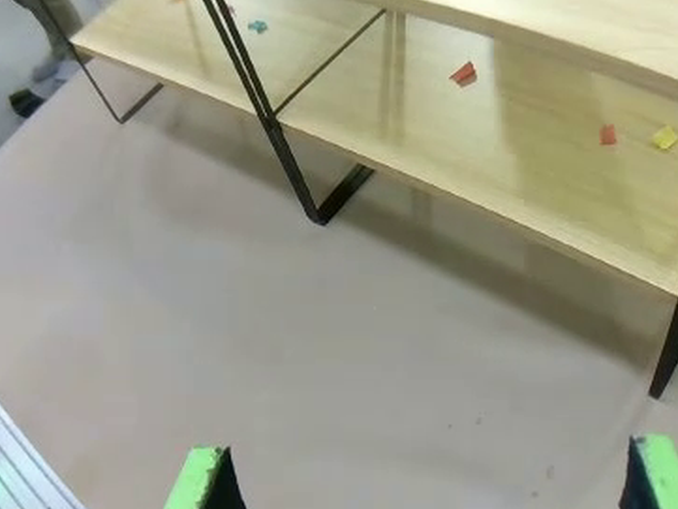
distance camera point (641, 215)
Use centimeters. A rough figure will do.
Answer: 46 cm
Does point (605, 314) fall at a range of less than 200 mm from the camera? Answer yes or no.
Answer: no
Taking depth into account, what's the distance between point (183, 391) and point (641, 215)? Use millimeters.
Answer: 467 mm
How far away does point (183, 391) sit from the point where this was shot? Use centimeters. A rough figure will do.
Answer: 67 cm
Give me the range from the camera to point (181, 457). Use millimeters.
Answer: 628 mm
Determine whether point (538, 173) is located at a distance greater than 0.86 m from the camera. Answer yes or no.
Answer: no
